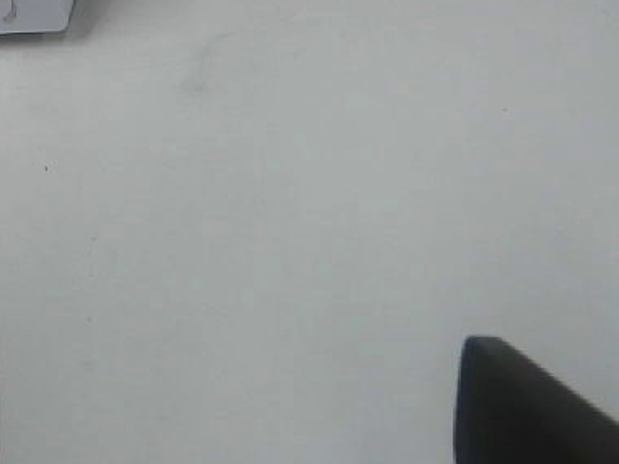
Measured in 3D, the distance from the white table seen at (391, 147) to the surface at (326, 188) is 0.047 m.
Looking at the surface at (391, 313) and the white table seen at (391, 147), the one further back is the white table seen at (391, 147).
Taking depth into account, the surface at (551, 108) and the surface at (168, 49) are 0.234 m apart.
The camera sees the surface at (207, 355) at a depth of 0.383 m.
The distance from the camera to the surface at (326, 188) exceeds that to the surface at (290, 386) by 0.069 m.
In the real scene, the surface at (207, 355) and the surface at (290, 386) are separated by 0.042 m, point to point.
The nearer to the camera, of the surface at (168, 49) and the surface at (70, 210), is the surface at (70, 210).
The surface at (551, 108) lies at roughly 0.481 m from the camera.
